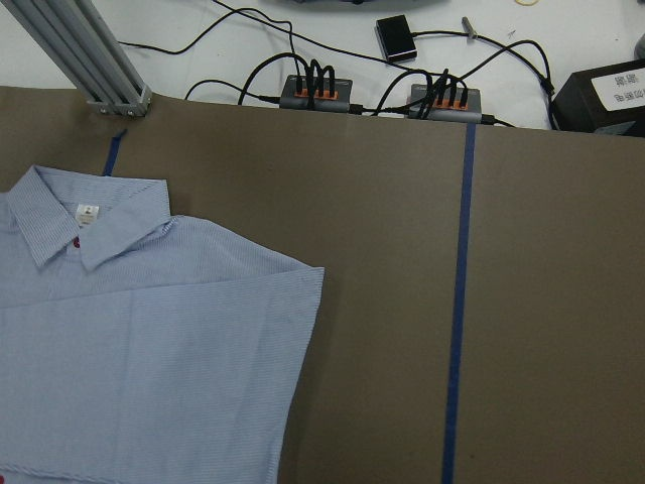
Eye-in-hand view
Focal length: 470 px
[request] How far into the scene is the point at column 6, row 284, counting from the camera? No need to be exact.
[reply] around 49 cm
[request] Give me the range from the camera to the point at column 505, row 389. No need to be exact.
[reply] around 43 cm
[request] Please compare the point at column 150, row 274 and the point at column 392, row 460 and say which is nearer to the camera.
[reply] the point at column 392, row 460
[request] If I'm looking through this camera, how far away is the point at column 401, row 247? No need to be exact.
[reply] around 48 cm
